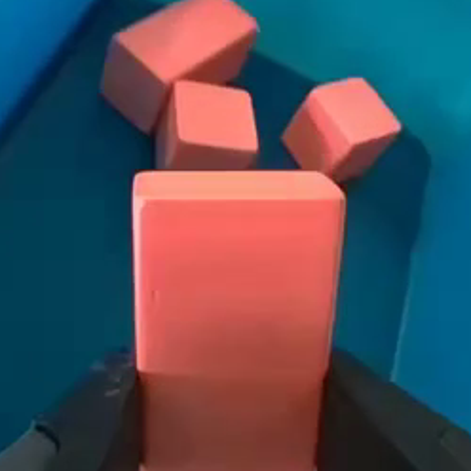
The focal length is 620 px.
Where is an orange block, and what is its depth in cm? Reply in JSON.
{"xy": [238, 230], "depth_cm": 8.8}
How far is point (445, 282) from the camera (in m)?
0.23
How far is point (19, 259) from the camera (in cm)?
20.9
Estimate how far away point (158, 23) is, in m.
0.24
